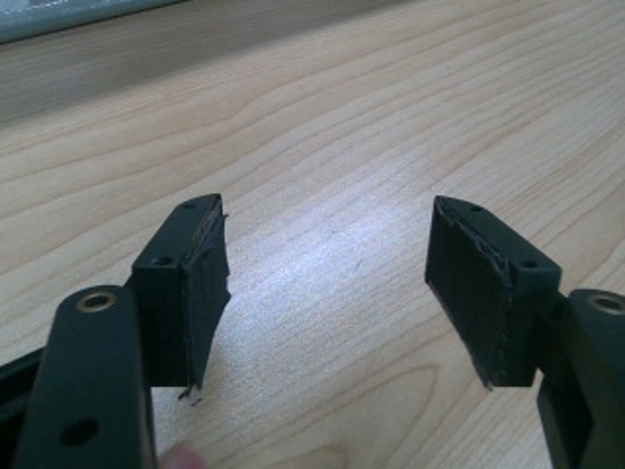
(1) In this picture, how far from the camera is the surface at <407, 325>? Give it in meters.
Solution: 0.144 m.
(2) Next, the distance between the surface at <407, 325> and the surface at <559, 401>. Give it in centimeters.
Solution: The distance is about 7.2 cm.
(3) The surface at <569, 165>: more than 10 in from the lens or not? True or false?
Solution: false
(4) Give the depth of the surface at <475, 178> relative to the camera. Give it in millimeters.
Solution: Around 185 mm.
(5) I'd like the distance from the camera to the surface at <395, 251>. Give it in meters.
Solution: Its depth is about 0.158 m.
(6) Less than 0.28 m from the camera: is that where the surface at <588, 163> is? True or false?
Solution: true
